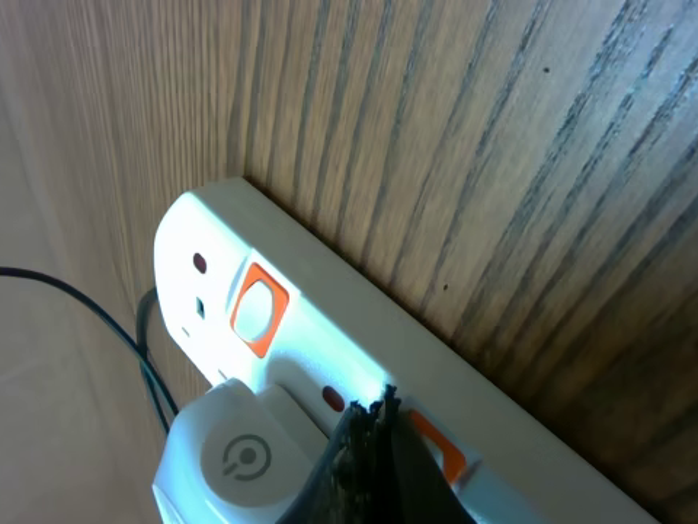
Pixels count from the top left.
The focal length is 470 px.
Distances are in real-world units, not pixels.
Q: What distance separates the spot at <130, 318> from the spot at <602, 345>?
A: Estimated: 299 millimetres.
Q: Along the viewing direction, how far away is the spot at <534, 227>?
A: Approximately 84 millimetres.
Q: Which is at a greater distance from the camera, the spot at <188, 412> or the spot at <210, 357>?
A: Probably the spot at <210, 357>.
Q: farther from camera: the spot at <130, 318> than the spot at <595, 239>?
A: yep
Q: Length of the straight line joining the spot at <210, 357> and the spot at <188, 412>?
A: Roughly 48 millimetres in a straight line.
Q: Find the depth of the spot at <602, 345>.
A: Maybe 83 millimetres.
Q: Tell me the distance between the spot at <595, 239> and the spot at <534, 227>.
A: Approximately 11 millimetres.
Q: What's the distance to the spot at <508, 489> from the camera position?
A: Depth: 87 millimetres.
